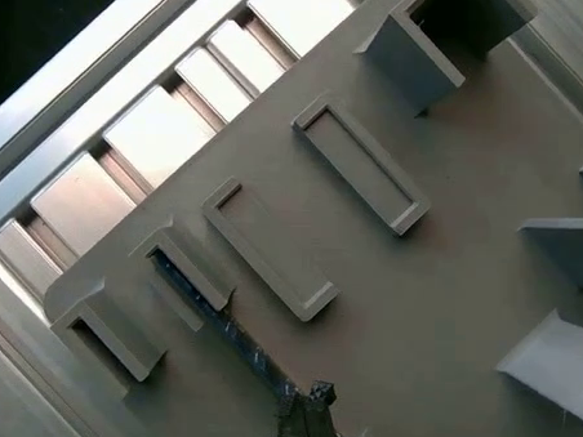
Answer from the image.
In this image, the depth of the spot at pixel (270,170) is roughly 20 cm.
From where the picture was taken, the spot at pixel (3,266) is about 20 cm away.
Seen from the camera, the spot at pixel (449,263) lies at a depth of 20 cm.
Going straight from the spot at pixel (284,135) to the spot at pixel (449,263) covers 8 cm.
